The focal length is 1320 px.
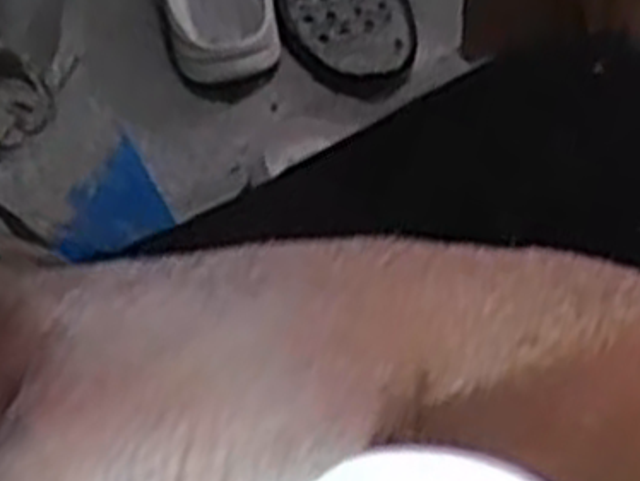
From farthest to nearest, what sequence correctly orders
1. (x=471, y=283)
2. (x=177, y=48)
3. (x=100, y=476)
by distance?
(x=177, y=48), (x=471, y=283), (x=100, y=476)

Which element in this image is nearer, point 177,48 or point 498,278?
point 498,278

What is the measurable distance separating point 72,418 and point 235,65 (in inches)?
35.03

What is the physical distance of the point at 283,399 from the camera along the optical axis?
22.1cm

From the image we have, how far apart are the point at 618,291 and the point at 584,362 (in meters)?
0.02

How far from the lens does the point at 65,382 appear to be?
220 millimetres

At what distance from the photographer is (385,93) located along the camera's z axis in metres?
1.10

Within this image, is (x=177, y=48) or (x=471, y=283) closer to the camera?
(x=471, y=283)

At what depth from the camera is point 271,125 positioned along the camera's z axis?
1.09m

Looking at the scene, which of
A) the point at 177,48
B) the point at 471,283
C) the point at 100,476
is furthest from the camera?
the point at 177,48

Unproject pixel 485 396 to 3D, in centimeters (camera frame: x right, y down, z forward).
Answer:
(3.2, 3.0, 25.5)

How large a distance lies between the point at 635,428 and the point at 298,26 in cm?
89.4

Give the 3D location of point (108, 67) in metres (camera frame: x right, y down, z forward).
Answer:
(-0.181, -0.148, 1.121)

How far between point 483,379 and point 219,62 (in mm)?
861

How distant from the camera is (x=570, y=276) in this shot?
0.27 m

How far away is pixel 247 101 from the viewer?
1099mm

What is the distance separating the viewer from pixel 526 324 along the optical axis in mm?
256

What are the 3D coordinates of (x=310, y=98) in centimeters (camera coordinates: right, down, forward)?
(-0.8, -11.8, 109.0)

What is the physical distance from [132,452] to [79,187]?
0.82 meters

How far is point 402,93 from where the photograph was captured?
1.10 metres

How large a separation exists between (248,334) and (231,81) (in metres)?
0.88

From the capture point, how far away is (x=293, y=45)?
1.12 meters
